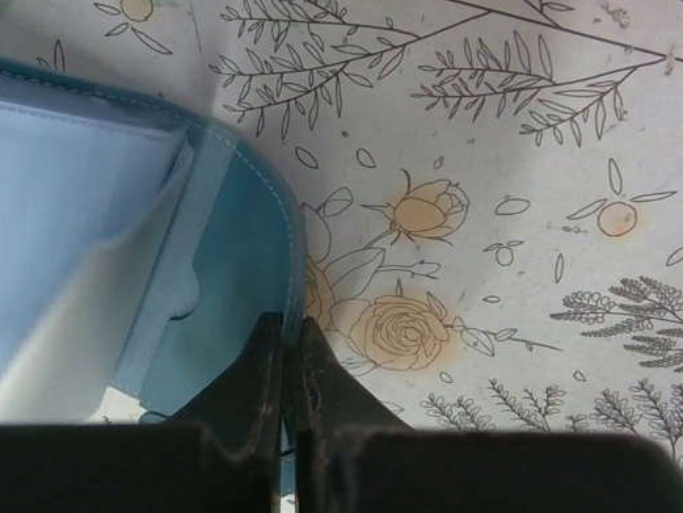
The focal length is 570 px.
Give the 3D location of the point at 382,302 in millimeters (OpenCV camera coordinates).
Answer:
(11, 13, 166)

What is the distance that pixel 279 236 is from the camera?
0.153 meters

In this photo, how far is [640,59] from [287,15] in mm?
81

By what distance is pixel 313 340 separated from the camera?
0.121 meters

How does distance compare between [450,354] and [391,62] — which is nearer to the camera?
[391,62]

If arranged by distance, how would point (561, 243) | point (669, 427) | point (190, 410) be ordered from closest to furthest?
point (190, 410) → point (561, 243) → point (669, 427)

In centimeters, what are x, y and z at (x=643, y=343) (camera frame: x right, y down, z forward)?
(8.3, 2.4, 16.2)

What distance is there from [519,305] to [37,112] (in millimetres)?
130

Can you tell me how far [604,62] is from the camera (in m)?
0.133

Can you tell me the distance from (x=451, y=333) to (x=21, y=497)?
147mm

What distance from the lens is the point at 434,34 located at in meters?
0.134

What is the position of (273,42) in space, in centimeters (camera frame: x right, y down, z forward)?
(-1.7, -5.3, 13.9)

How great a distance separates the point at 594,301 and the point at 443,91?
0.070 m

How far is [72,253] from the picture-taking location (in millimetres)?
135

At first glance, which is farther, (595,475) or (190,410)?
(190,410)

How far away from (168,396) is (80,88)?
0.100 meters

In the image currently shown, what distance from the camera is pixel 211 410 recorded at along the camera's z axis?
0.082 m

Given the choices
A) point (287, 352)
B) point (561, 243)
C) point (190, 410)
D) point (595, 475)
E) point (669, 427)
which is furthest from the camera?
point (669, 427)

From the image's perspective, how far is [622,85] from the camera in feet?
0.442

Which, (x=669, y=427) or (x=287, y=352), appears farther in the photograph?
(x=669, y=427)

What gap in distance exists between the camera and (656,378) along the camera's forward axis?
16.7 cm

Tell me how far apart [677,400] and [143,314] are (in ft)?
0.518

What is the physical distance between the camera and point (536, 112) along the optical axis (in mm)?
139
